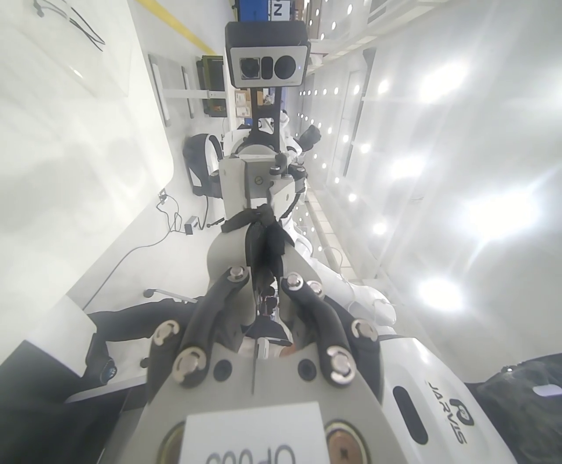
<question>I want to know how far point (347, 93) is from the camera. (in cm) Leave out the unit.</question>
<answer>532.8</answer>
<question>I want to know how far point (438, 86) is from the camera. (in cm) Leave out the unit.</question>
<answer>337.2</answer>
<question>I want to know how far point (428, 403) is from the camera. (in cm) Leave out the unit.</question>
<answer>31.5</answer>
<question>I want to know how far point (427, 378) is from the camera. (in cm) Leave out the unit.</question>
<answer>35.0</answer>
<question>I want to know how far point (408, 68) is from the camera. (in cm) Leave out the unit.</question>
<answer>385.3</answer>
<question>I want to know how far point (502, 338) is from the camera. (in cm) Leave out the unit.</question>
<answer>280.4</answer>
